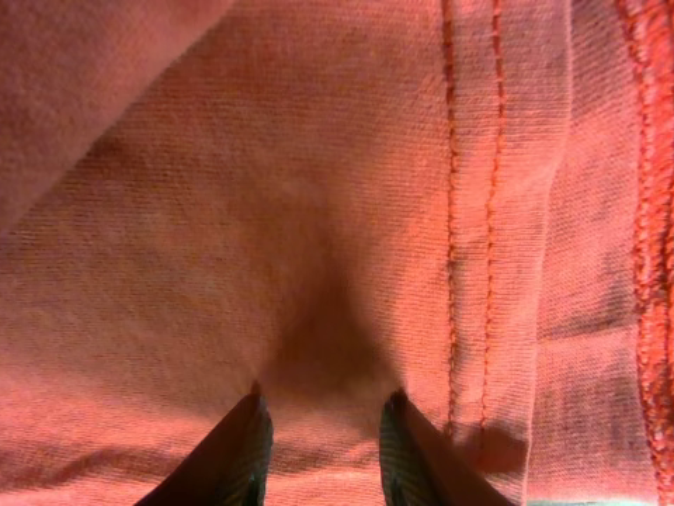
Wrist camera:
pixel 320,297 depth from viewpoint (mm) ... 87
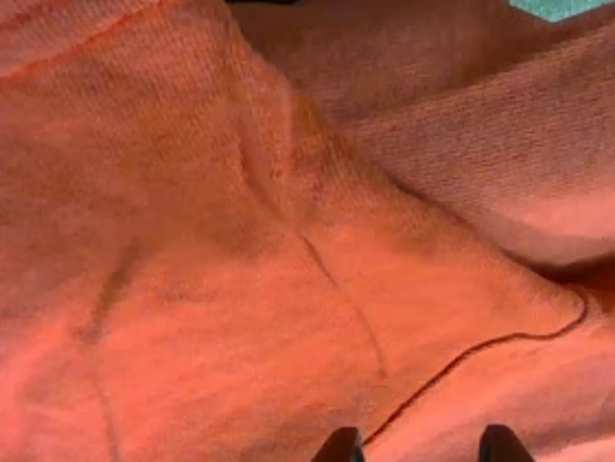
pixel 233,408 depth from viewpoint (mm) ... 147
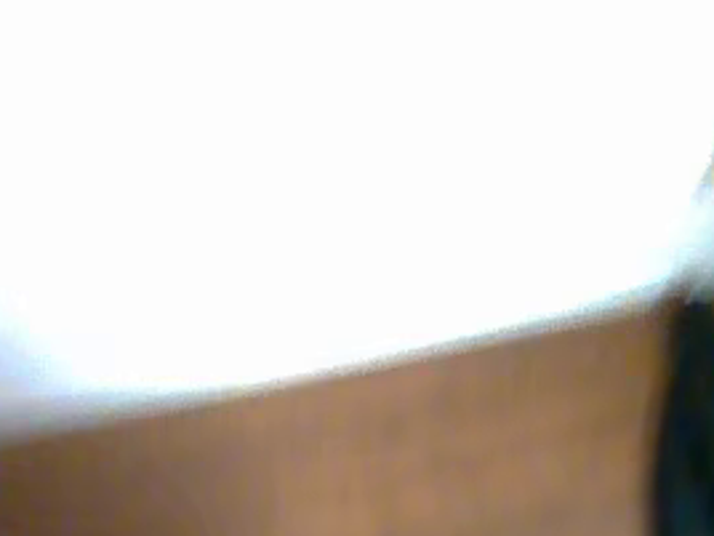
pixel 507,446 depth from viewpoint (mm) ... 625
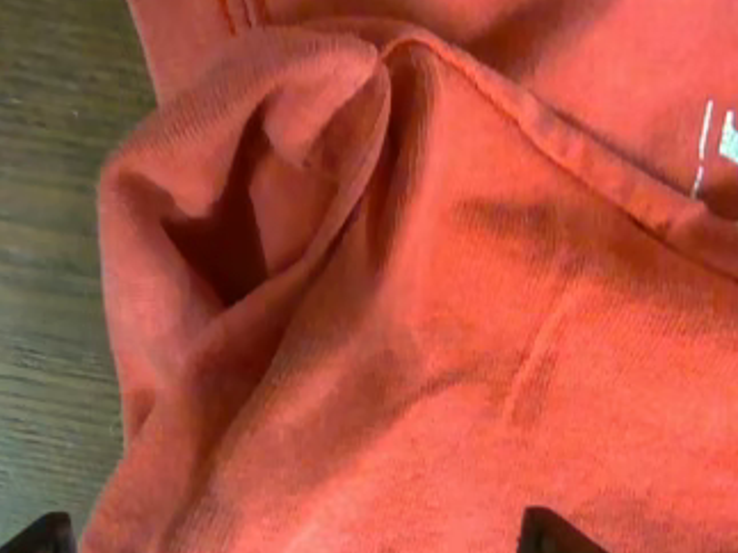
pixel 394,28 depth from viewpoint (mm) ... 121
